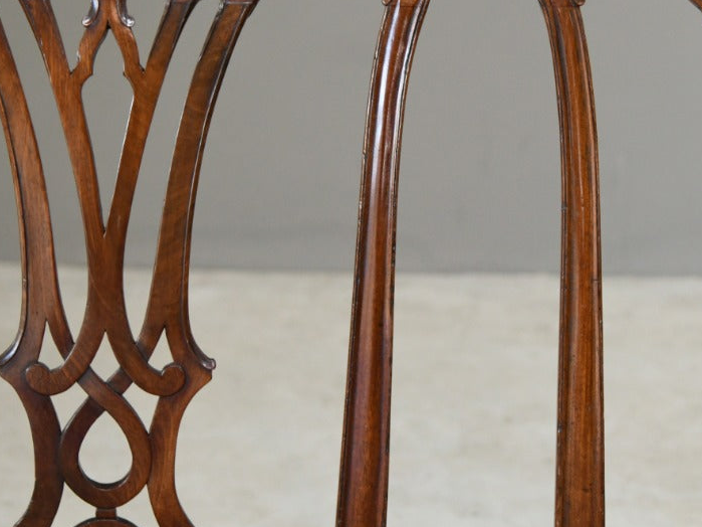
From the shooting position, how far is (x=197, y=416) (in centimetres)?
270

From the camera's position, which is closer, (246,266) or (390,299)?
(390,299)

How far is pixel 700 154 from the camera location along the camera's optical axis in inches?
147

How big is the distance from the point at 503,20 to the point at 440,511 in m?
1.76

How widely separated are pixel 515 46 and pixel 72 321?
1336 mm

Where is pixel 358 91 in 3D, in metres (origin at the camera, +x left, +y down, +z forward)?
(-0.02, -0.46, 3.78)

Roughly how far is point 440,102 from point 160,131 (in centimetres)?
83

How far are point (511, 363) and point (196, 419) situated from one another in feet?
2.33

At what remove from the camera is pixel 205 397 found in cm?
281

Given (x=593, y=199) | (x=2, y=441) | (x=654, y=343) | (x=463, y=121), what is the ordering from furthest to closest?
(x=463, y=121) → (x=654, y=343) → (x=2, y=441) → (x=593, y=199)

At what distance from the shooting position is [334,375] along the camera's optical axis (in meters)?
2.92

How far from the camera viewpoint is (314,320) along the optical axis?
11.0ft

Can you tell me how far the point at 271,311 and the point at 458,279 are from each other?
1.96 ft

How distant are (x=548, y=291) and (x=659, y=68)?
26.1 inches

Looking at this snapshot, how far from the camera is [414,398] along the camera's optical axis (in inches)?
110

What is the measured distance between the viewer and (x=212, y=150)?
381 cm

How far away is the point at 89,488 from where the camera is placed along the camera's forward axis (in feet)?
3.25

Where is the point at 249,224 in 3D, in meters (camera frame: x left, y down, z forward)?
(0.27, -0.11, 3.86)

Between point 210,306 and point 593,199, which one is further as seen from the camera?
point 210,306

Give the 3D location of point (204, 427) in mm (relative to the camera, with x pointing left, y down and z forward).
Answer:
(271, 305, 2643)

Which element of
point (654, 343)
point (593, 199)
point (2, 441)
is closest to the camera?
point (593, 199)

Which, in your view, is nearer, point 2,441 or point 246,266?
point 2,441

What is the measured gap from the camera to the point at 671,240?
378cm
